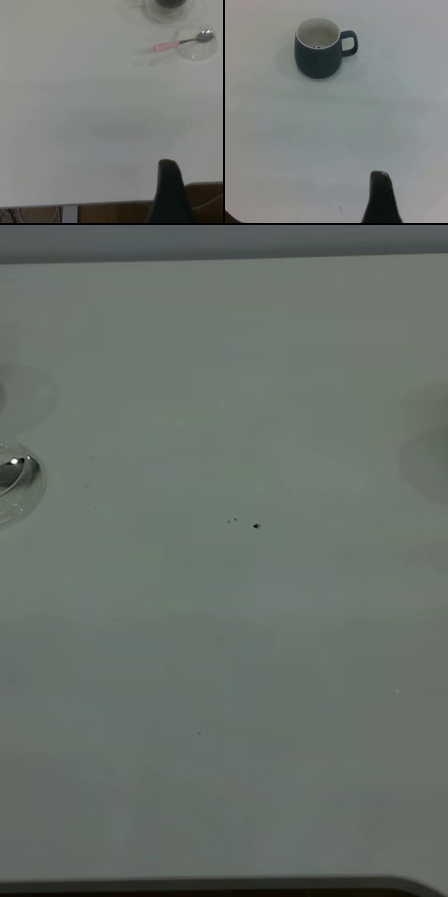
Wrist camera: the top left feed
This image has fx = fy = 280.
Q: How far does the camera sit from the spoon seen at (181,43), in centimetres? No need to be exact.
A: The camera is 57 centimetres from the spoon seen at (181,43).
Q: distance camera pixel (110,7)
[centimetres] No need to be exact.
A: 63 centimetres from the camera.
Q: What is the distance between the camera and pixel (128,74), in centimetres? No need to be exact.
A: 55 centimetres.
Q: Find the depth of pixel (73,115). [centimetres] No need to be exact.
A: It's 52 centimetres away.
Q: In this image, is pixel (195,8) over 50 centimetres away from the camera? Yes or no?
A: yes
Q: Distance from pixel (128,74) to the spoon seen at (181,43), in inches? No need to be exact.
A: ~5 inches
